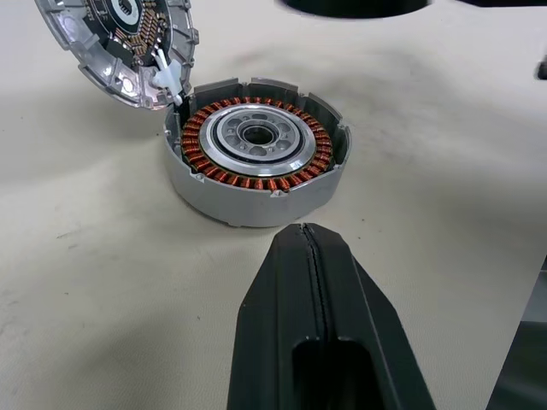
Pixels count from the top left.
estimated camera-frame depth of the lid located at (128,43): 15.4 centimeters
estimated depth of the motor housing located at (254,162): 15.6 centimeters
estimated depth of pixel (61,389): 10.8 centimeters
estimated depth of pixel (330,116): 18.3 centimeters
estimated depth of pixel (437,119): 23.6 centimeters
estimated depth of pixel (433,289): 14.6 centimeters
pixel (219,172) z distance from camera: 15.1 centimeters
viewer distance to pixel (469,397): 11.9 centimeters
